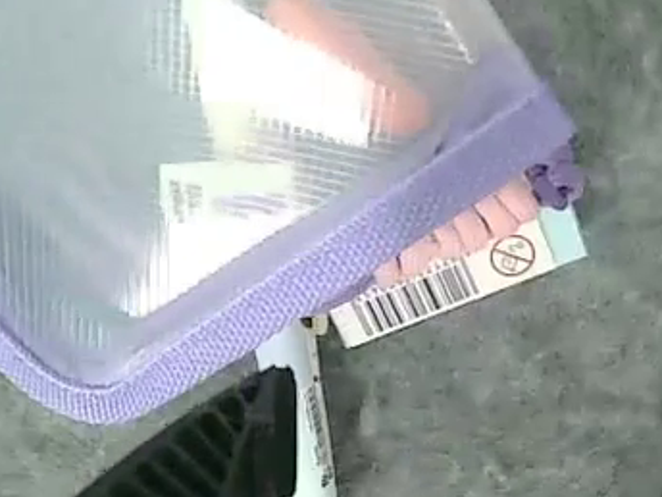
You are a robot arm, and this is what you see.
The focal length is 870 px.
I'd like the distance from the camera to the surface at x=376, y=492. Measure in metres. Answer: 0.235 m.
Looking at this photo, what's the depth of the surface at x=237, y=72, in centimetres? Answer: 19.5 cm.
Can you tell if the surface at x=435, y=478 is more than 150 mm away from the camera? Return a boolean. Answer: True
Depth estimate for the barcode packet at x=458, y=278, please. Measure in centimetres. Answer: 19.6 cm.
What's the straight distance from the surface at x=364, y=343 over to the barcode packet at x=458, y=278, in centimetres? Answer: 3.6 cm.
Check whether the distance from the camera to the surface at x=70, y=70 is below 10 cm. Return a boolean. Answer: False
